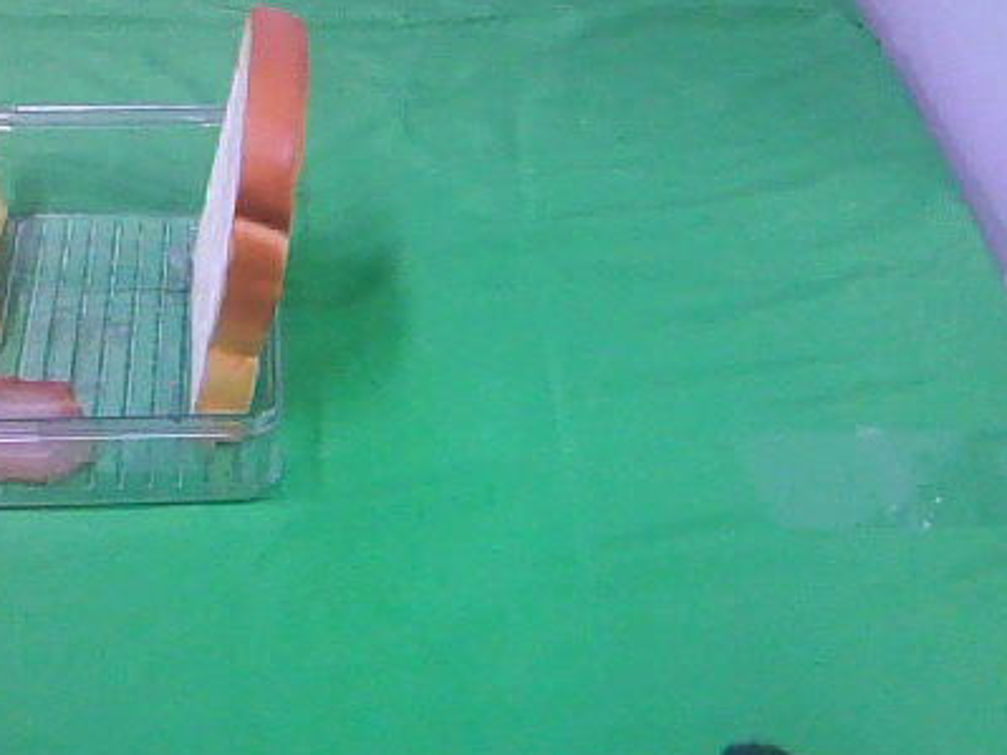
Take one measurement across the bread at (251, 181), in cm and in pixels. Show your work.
Real size ≈ 14.0 cm
Edge pixels: (216, 413), (278, 11)
Size in pixels = sqrt((278 - 216)^2 + (413 - 11)^2) = 407 px
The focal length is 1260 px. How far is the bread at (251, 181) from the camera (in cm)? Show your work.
Depth = focal length * real size / size in pixels = 1260 * 14.0 / 407 = 43.3 cm
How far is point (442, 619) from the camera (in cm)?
43.3
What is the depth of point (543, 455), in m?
0.482
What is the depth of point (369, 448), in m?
0.484
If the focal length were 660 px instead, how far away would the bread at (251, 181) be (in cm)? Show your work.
Depth = focal length * real size / size in pixels = 660 * 14.0 / 407 = 22.7 cm
